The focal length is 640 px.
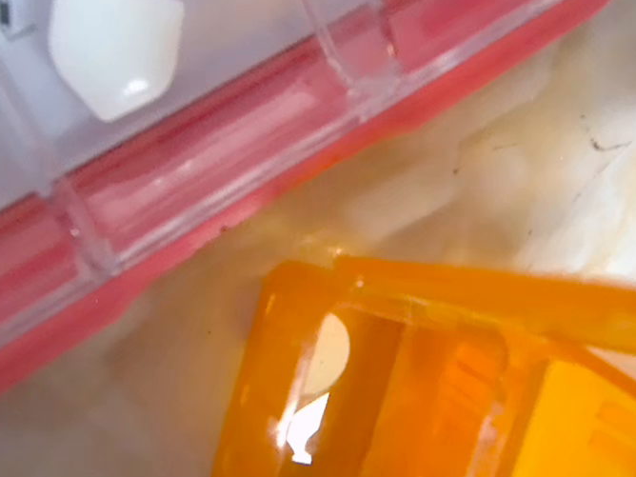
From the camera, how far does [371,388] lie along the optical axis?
90mm

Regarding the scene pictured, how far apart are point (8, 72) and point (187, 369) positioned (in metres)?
0.040

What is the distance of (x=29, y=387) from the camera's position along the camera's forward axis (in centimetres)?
7.9

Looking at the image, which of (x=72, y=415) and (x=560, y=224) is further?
(x=560, y=224)

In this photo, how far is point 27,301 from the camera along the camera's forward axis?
0.065 m

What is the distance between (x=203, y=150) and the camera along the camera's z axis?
0.240ft

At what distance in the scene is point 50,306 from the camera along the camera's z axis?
0.065 m

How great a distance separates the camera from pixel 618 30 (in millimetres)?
104

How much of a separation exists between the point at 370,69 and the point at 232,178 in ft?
0.069

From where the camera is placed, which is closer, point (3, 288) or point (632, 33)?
point (3, 288)

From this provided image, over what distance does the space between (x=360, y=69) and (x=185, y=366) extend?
4.3cm

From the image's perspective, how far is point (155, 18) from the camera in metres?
0.070

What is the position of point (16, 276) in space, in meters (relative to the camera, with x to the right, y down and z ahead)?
(-0.031, 0.004, 0.066)

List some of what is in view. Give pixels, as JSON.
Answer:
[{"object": "raised lid", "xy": [600, 315]}]

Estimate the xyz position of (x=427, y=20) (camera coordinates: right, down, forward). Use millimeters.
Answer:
(14, -25, 82)

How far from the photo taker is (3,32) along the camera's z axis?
0.068 metres

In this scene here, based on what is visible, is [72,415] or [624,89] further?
[624,89]
